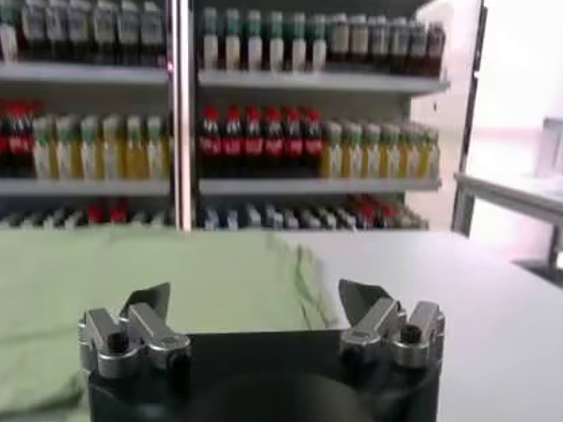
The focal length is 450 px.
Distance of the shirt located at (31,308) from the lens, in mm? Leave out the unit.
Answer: 421
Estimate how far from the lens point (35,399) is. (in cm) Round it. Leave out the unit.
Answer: 30
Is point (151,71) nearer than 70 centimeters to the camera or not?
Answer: Nope
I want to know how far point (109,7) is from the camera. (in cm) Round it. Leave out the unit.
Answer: 138
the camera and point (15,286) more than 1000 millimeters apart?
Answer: Nope
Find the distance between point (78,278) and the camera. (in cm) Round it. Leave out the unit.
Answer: 49
